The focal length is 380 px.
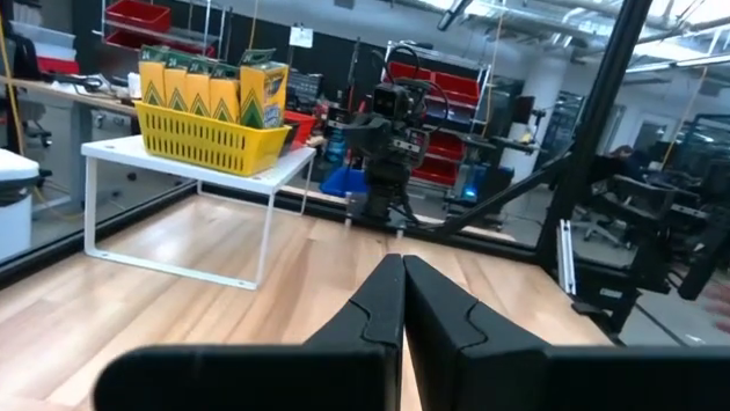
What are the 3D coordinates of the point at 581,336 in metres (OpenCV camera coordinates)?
(0.309, 0.187, 0.526)

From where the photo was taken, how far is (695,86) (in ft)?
12.75

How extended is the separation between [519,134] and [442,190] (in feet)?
3.12

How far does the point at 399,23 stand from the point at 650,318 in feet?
11.37

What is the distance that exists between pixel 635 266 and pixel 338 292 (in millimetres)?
690

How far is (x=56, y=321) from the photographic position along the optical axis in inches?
13.52

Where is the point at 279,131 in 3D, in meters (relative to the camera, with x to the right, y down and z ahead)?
(-0.105, -0.092, 0.465)

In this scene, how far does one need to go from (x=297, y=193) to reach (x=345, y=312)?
754 millimetres

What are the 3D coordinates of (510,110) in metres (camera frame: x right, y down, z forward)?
(1.453, -0.951, 3.731)

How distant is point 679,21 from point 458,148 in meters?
2.60

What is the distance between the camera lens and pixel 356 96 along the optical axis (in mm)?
3835

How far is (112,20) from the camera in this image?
3810 mm

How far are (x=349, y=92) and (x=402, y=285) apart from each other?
12.802ft

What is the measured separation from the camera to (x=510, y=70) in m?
3.93

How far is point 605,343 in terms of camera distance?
0.52 m

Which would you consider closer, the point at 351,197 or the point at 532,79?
the point at 351,197

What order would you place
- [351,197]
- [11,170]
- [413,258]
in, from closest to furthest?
1. [413,258]
2. [351,197]
3. [11,170]

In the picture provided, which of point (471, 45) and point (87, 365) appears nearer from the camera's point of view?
point (87, 365)

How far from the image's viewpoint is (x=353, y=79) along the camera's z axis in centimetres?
378.9

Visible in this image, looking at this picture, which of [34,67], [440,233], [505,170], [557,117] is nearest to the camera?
[440,233]

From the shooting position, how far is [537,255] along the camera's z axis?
77.5 centimetres

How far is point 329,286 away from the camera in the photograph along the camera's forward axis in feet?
1.68

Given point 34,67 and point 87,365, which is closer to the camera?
point 87,365
